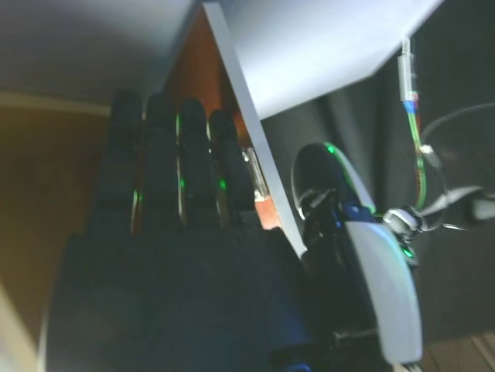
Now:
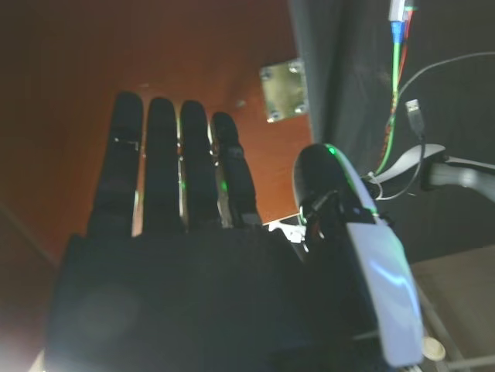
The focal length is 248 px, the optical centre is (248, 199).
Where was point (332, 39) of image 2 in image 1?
[371, 121]
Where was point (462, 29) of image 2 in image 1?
[483, 101]
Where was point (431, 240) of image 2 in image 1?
out of view
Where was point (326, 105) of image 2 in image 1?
[374, 170]
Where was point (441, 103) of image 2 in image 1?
[482, 160]
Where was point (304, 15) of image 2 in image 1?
[347, 108]
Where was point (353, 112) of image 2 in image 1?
[399, 174]
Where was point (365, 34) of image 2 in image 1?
[398, 115]
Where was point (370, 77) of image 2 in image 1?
[409, 145]
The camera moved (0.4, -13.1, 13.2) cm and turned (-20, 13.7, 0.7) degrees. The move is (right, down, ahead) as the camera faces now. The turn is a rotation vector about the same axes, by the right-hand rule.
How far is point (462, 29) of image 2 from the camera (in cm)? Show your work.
In image 1: (483, 101)
Lens distortion: too large to triangulate
Estimated depth ~ 57.8 cm
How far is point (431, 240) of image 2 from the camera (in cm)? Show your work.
In image 1: out of view, so can't triangulate
Estimated depth ~ 93.8 cm
